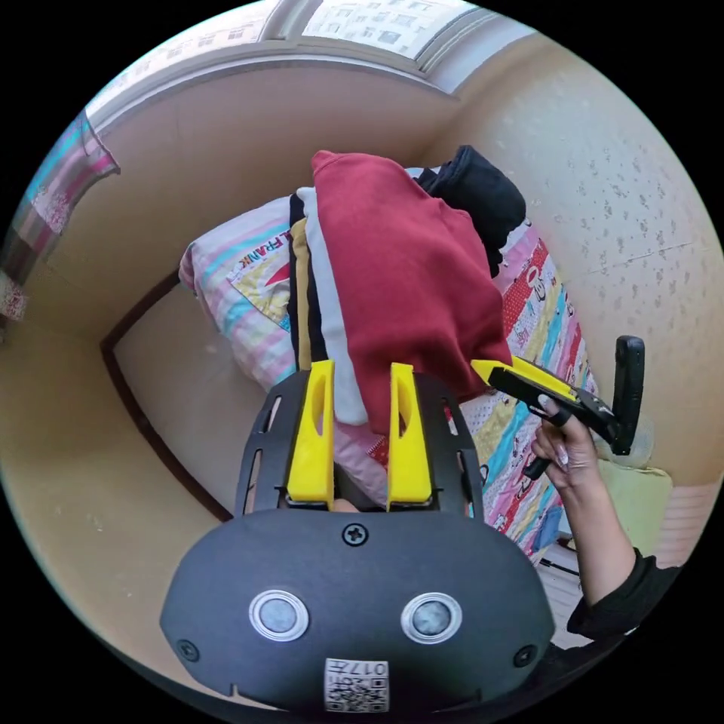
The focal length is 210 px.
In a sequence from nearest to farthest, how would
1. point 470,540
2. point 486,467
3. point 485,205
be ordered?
point 470,540 → point 485,205 → point 486,467

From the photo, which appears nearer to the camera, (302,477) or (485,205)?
(302,477)

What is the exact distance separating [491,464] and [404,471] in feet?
1.81

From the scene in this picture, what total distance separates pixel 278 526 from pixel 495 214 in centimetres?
60.7

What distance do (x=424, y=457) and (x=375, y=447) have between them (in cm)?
29.0

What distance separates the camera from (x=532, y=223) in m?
0.88

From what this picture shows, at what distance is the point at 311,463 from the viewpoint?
2.77 inches

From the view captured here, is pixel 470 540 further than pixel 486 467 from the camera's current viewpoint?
No

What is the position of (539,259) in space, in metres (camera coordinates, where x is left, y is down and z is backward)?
(-0.952, -0.598, -0.830)

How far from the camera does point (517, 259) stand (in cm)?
70.7

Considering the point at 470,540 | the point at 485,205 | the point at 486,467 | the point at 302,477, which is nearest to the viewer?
the point at 470,540

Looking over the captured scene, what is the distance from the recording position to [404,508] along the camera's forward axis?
0.06m

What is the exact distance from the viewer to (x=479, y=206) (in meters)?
0.36

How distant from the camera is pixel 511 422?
52.2 centimetres

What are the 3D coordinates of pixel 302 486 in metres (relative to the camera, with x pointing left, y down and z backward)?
(0.021, 0.039, -0.063)

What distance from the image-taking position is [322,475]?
6.7 cm

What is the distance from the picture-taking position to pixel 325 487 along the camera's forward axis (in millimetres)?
63

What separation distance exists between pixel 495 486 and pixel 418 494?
0.61m

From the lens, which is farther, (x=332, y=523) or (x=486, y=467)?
(x=486, y=467)

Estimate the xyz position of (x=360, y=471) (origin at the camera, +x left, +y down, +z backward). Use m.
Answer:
(0.009, 0.176, -0.343)

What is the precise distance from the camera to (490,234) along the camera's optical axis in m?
0.41

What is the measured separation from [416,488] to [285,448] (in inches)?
1.96

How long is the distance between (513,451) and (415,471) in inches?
25.89
